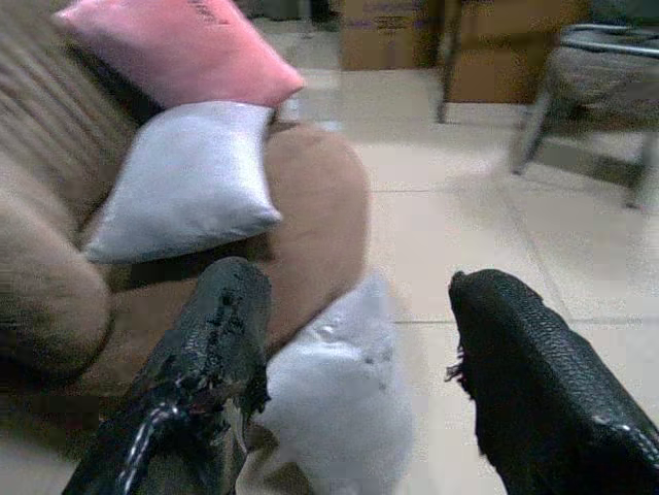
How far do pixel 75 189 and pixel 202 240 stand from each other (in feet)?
1.15

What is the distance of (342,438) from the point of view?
21.69 inches

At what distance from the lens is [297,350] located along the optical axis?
564 millimetres

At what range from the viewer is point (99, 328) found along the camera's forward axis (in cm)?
55.8

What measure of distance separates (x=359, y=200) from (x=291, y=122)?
0.36 meters

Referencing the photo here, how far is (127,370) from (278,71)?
2.070ft

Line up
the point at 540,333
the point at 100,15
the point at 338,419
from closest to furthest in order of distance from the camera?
the point at 540,333 → the point at 338,419 → the point at 100,15

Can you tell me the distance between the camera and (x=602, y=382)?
6.0 cm

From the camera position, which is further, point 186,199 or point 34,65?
point 34,65

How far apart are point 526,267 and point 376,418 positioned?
2.610 feet

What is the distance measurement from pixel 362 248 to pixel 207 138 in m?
0.31

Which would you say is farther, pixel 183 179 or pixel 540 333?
pixel 183 179

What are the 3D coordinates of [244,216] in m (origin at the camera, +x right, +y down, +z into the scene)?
(-0.111, -0.038, 0.561)

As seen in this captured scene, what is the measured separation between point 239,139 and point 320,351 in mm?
359

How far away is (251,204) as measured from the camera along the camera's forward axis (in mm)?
569

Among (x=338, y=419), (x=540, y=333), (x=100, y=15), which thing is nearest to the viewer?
(x=540, y=333)

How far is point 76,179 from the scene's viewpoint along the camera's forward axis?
29.65 inches

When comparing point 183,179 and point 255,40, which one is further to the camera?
point 255,40

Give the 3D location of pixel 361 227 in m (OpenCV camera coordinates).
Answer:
(0.062, -0.031, 0.759)

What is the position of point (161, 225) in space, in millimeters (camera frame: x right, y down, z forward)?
(-219, -25, 552)

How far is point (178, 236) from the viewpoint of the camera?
55.5 centimetres

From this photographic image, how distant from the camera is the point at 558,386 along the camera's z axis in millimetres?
61

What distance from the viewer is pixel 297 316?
0.60 m
